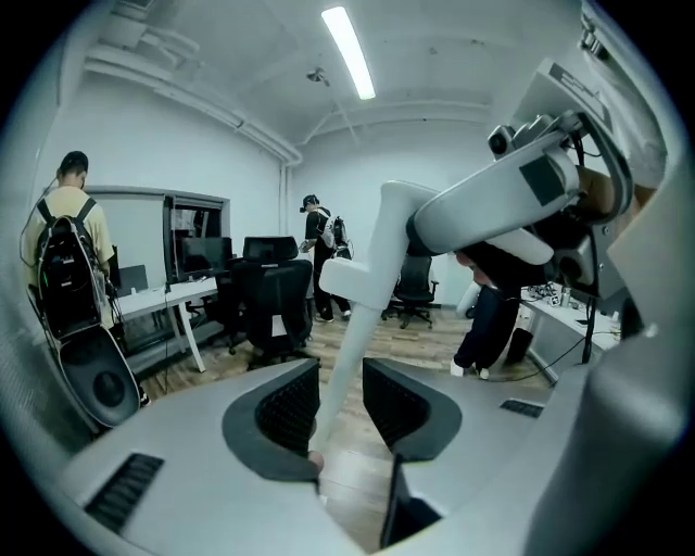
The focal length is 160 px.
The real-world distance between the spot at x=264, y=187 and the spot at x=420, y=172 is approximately 2.71 meters.
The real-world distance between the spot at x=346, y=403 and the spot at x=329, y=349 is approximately 0.71 meters.
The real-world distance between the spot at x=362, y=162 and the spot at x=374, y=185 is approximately 0.52 meters.
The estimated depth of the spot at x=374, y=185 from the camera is 2.65 meters.
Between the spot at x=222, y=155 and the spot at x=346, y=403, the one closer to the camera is the spot at x=346, y=403.
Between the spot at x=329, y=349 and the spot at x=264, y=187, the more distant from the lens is the spot at x=264, y=187.
